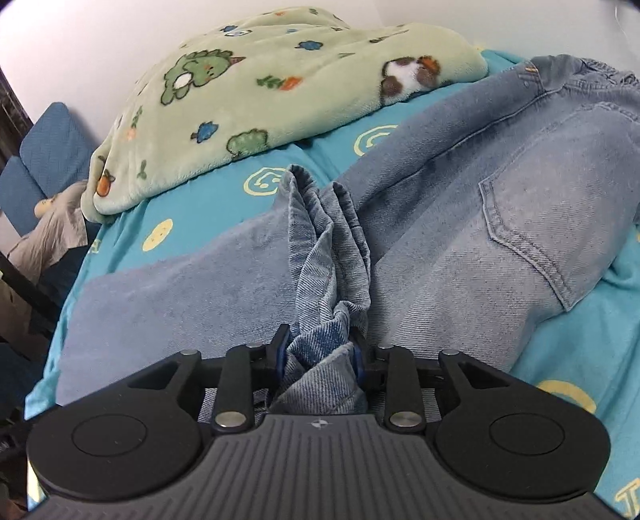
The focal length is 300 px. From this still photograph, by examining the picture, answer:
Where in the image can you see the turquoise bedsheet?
(581, 321)

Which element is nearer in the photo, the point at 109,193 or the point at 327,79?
the point at 327,79

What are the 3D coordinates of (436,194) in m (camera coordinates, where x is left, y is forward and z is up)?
(-0.076, 0.185, 0.044)

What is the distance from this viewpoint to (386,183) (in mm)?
190

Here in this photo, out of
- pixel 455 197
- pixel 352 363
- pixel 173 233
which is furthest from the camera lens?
pixel 173 233

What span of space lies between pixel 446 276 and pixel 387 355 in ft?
0.16

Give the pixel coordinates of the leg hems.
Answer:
[329, 257]

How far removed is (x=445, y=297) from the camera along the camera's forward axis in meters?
0.12

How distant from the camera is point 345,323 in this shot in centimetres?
11.1

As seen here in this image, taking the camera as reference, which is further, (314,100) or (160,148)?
(160,148)

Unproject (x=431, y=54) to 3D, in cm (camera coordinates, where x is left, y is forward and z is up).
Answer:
(-16.1, 34.0, 30.2)

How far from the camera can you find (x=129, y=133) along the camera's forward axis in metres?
0.51

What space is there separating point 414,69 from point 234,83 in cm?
31.3

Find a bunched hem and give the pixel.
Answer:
(321, 357)

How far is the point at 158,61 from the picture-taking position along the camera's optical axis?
2.563ft

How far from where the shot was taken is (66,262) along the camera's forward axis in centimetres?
73.0

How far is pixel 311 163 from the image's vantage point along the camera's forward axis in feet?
1.19

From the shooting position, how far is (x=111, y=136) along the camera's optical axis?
24.55 inches

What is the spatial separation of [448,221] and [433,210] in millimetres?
19
